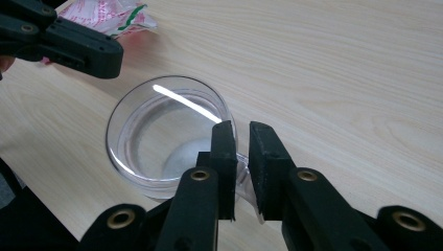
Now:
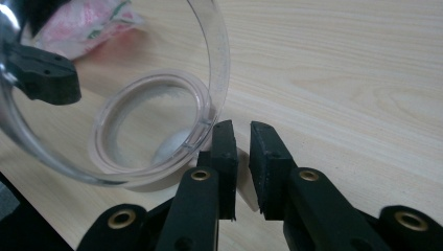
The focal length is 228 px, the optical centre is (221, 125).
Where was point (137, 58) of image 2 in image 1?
[147, 60]
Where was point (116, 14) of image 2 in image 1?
[133, 17]
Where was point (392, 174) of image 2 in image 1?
[383, 196]
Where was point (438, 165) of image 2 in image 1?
[422, 192]
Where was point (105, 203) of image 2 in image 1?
[113, 203]
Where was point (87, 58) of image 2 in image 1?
hidden
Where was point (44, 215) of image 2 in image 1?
[51, 211]
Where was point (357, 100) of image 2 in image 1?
[357, 125]
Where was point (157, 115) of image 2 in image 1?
[167, 121]
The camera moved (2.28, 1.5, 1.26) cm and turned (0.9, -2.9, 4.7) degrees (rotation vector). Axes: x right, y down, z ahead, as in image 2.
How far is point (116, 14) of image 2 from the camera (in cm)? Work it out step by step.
Same point in image 1: (133, 17)
Lens distortion: small
With the camera's turn undone = (133, 17) rotated by (-0.9, 2.9, -4.7) degrees = (138, 30)
Disparity in x = 138 − 116 = 22 px
Pixels from centre = 138 − 221 = -83 px
Depth = (focal length × move right − pixels from centre × move ahead) / disparity = (228 × 2.28 − (-83) × 1.26) / 22 = (519.84 − (-104.58)) / 22 = 624.42 / 22 = 28.4 cm
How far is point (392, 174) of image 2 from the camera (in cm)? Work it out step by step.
Same point in image 1: (383, 196)
Lens distortion: small
With the camera's turn undone = (383, 196) rotated by (-0.9, 2.9, -4.7) degrees = (408, 188)
Disparity in x = 408 − 392 = 16 px
Pixels from centre = 408 − 221 = 187 px
Depth = (focal length × move right − pixels from centre × move ahead) / disparity = (228 × 2.28 − 187 × 1.26) / 16 = (519.84 − 235.62) / 16 = 284.22 / 16 = 17.8 cm
